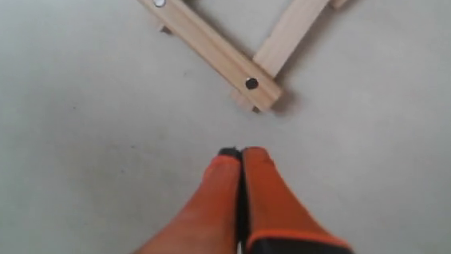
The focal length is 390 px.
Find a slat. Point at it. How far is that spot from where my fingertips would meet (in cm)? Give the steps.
Where the fingertips would meet: at (242, 177), depth ≈ 12.0 cm
Slat: at (180, 20), depth ≈ 23.6 cm
Ahead = object depth - fingertip depth = 23.6 - 12.0 = 11.6 cm
Right of the fingertips ≈ -3.8 cm
Down from the fingertips ≈ -6.3 cm
Distance = √(ahead² + right² + down²) = √(11.6² + (-3.8)² + (-6.3)²) = 13.7 cm
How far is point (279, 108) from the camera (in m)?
0.244
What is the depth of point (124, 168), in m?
0.261
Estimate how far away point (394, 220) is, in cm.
24.2
